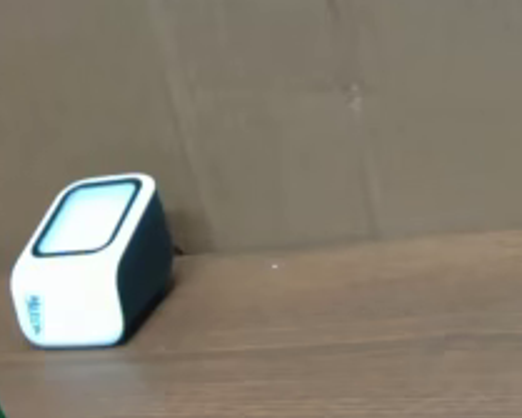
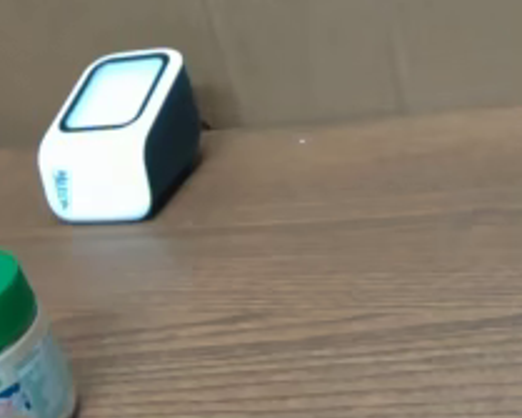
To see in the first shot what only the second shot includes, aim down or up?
Down.

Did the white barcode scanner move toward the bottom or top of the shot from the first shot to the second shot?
Top.

